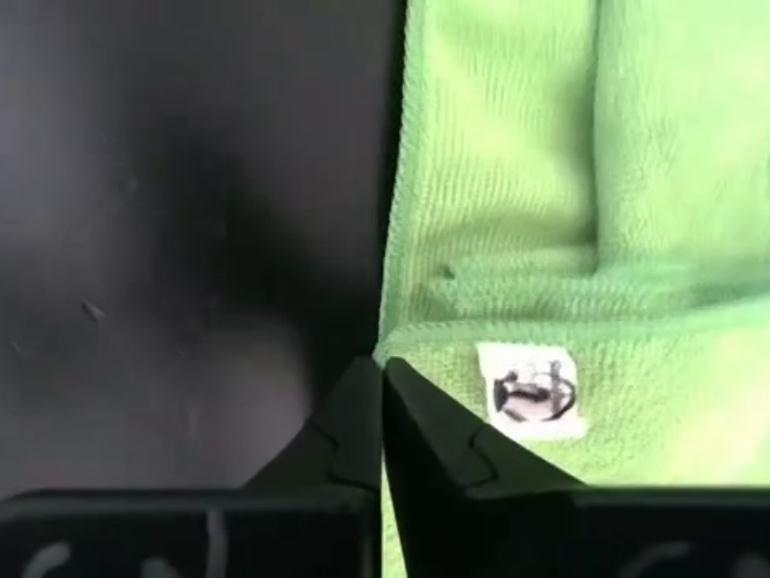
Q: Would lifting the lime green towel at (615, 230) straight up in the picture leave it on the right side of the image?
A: yes
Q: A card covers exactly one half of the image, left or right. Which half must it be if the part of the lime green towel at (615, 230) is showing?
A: left
